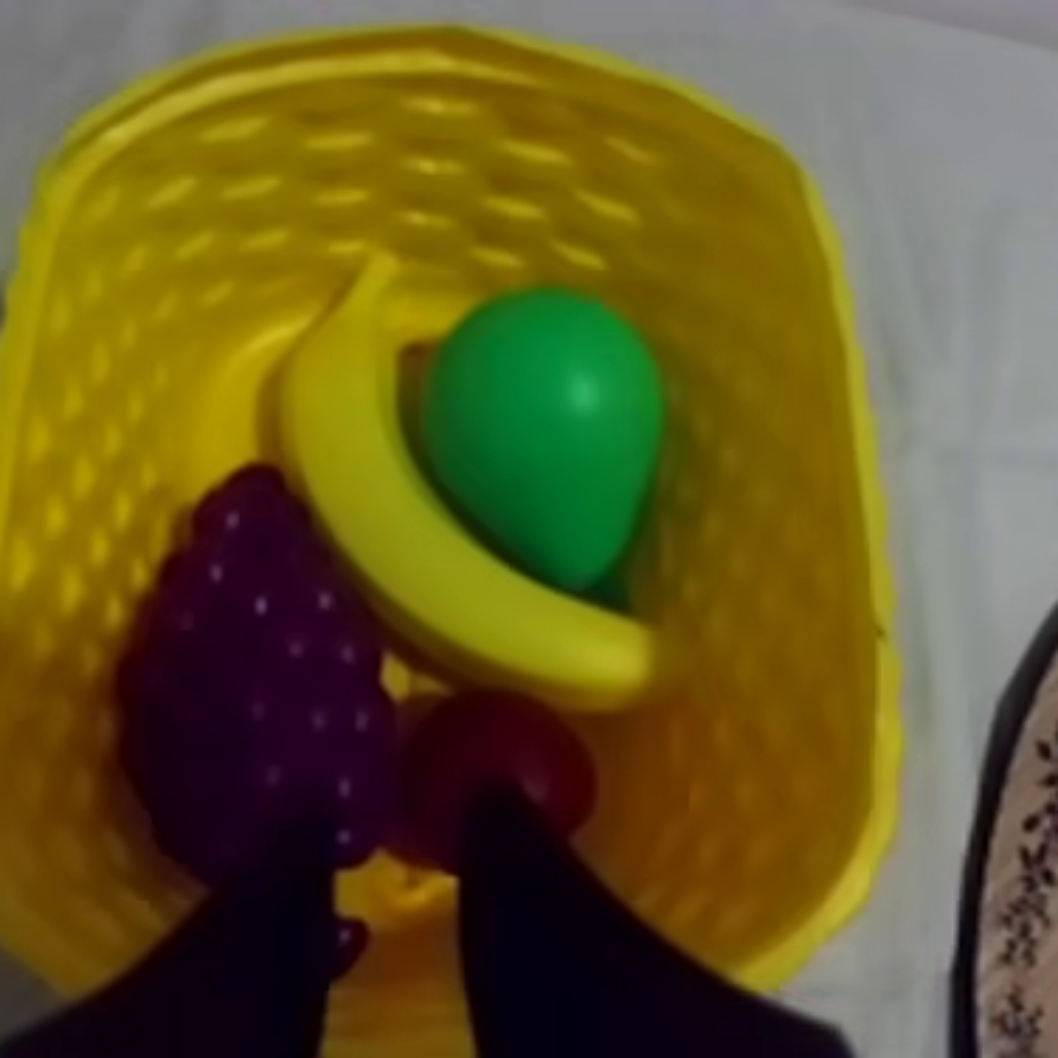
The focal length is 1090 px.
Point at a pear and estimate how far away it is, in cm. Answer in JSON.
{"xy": [541, 437], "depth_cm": 28.6}
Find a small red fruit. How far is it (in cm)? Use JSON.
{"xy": [513, 752], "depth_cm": 27.0}
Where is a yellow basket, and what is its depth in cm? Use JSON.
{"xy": [164, 279], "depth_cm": 30.1}
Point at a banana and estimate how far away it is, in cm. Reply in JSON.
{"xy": [400, 536], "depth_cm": 29.2}
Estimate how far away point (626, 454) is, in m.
0.292
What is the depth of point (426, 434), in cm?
30.5
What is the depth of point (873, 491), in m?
0.230
